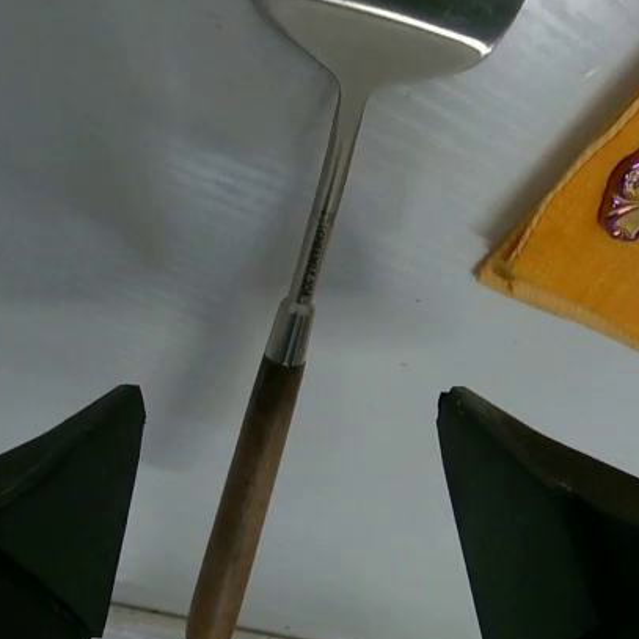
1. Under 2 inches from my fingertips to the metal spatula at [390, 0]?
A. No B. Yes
A
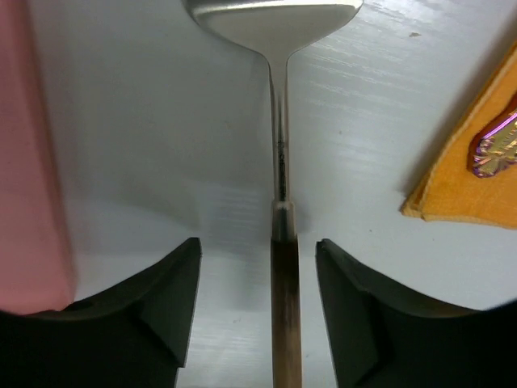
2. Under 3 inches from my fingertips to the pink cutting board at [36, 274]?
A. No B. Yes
A
